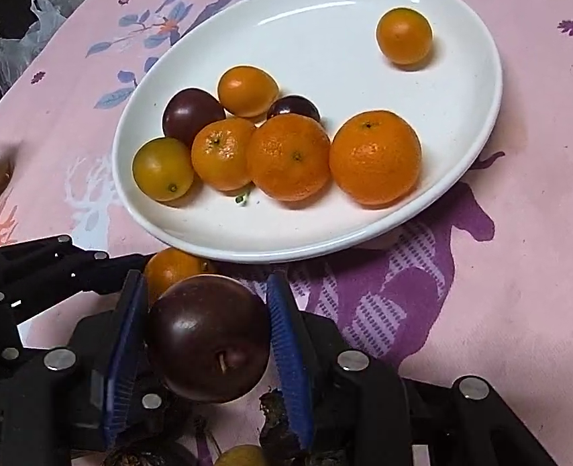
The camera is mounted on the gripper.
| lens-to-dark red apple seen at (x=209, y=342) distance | 11 centimeters. |
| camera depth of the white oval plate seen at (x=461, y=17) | 22 centimeters. |
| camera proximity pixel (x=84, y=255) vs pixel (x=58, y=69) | Pixel (x=84, y=255). |
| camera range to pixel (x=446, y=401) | 8 centimeters. |
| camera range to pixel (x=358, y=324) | 18 centimeters. |
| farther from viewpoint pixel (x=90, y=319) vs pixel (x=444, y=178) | Pixel (x=444, y=178). |
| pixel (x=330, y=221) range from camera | 21 centimeters. |
